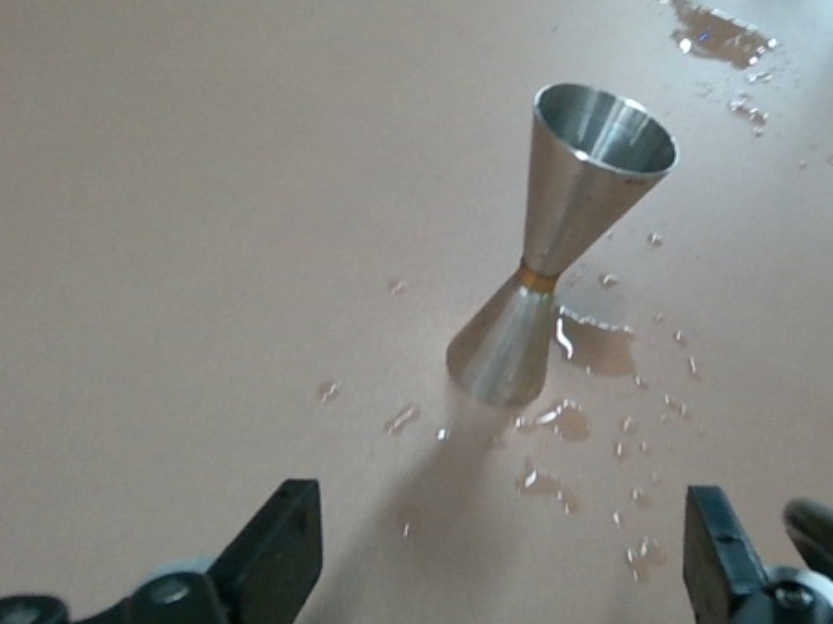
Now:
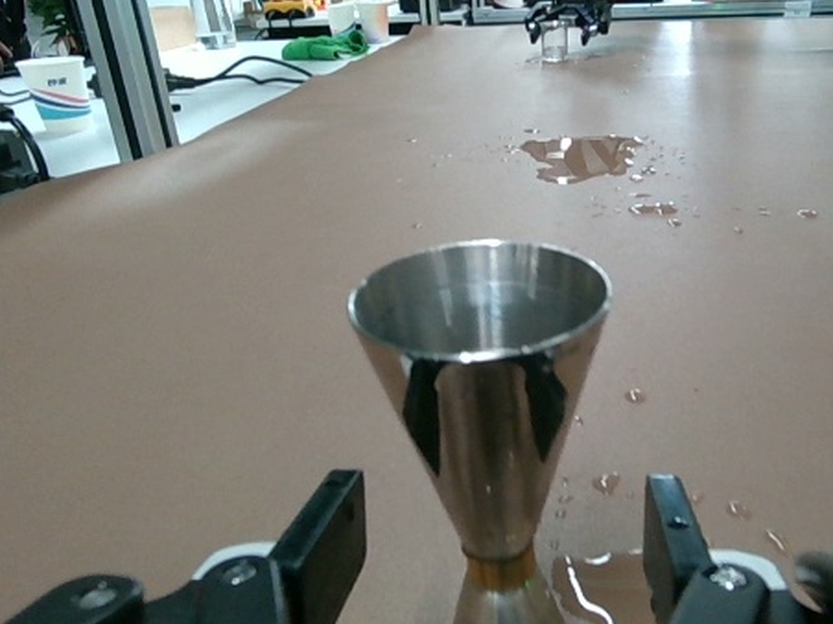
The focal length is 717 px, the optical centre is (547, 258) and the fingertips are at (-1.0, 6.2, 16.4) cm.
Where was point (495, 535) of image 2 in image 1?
[545, 258]
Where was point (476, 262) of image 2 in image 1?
[613, 108]
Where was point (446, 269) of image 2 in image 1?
[594, 103]
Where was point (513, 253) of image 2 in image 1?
[635, 113]
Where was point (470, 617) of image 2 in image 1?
[506, 295]
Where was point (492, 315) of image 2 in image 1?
[605, 141]
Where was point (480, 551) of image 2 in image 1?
[530, 263]
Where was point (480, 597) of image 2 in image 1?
[516, 287]
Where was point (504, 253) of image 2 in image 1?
[630, 111]
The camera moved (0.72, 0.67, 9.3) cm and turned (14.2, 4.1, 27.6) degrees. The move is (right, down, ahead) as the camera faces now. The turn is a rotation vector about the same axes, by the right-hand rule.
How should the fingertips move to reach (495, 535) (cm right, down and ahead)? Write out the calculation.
Same point in image 1: (545, 258)
Lens distortion: small
With the camera's turn undone = (545, 258) rotated by (-14.2, -4.1, -27.6) degrees = (538, 446)
Shift in y = 446 − 535 = -89 px
Pixels from centre = 446 − 258 = 188 px
Depth = (focal length × move down − pixels from centre × move ahead) / shift = (717 × 0.67 − 188 × 9.3) / (-89) = (480.39 − 1748.4) / (-89) = -1268.01 / (-89) = 14.2 cm
Right of the camera = (x − centre x) × depth / focal length = (495 − 547) × 14.2 / 717 = -1.0 cm
Down from the camera = (y − centre y) × depth / focal length = (535 − 258) × 14.2 / 717 = 5.5 cm
Offset = (right, down, depth) − fingertips = (-1.0, 5.5, 14.2) − (-1.0, 6.2, 16.4) = (0.0, -0.7, -2.2) cm
Between the fingers? yes
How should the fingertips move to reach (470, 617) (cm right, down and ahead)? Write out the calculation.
Same point in image 1: (506, 295)
Lens distortion: small
With the camera's turn undone = (506, 295) rotated by (-14.2, -4.1, -27.6) degrees = (520, 502)
Shift in y = 502 − 617 = -115 px
Pixels from centre = 502 − 258 = 244 px
Depth = (focal length × move down − pixels from centre × move ahead) / shift = (717 × 0.67 − 244 × 9.3) / (-115) = (480.39 − 2269.2) / (-115) = -1788.81 / (-115) = 15.6 cm
Right of the camera = (x − centre x) × depth / focal length = (470 − 547) × 15.6 / 717 = -1.7 cm
Down from the camera = (y − centre y) × depth / focal length = (617 − 258) × 15.6 / 717 = 7.8 cm
Offset = (right, down, depth) − fingertips = (-1.7, 7.8, 15.6) − (-1.0, 6.2, 16.4) = (-0.7, 1.6, -0.8) cm
Between the fingers? maybe
